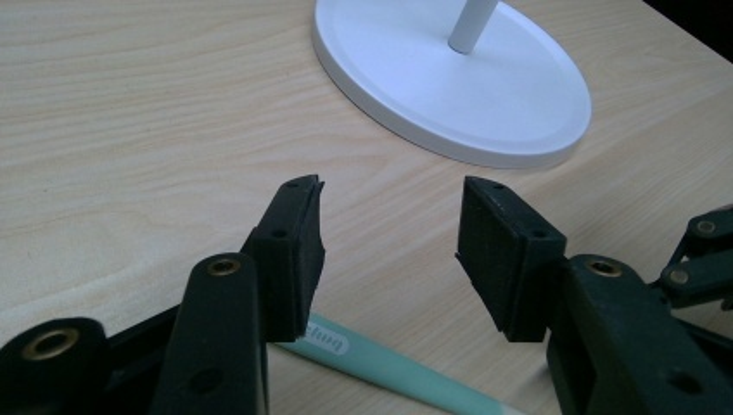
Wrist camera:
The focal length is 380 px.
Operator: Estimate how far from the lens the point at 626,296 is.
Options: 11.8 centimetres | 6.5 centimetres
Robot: 6.5 centimetres
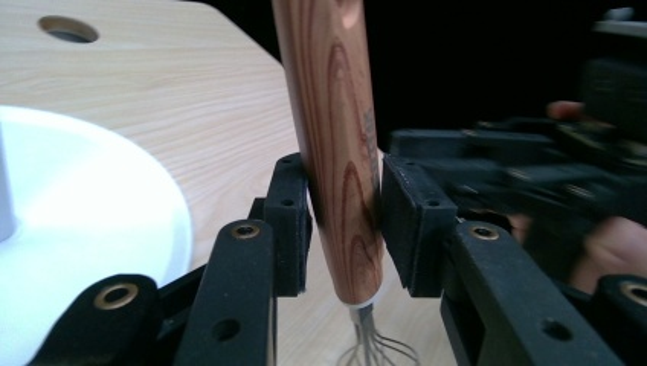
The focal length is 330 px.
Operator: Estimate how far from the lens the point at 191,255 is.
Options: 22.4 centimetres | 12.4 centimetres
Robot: 22.4 centimetres
